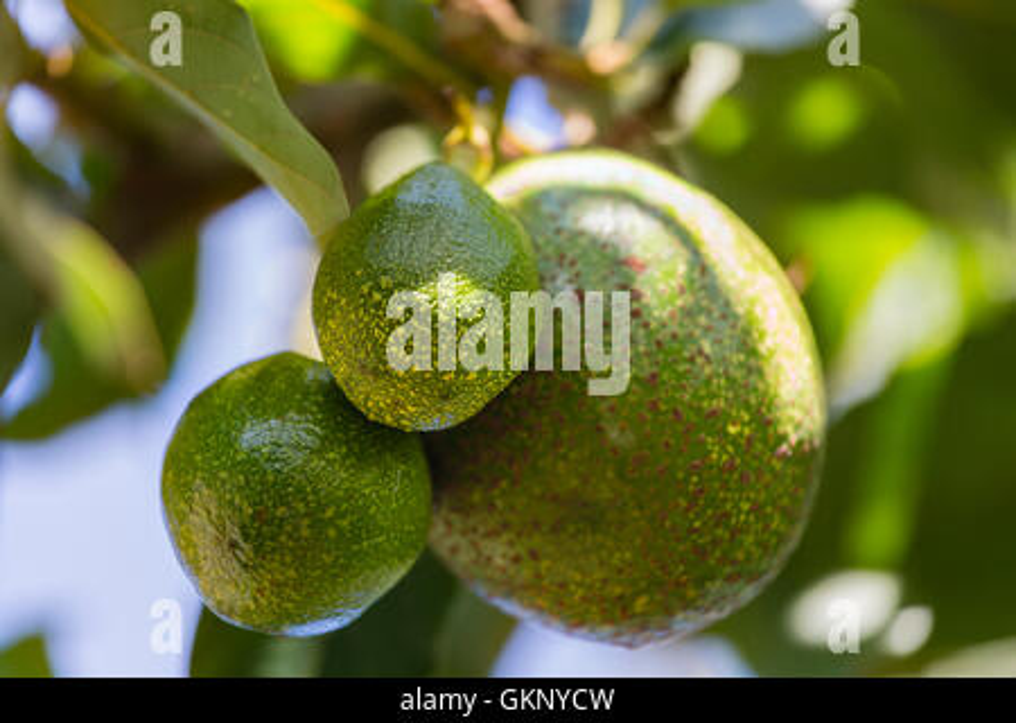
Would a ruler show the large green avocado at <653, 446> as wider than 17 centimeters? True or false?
False.
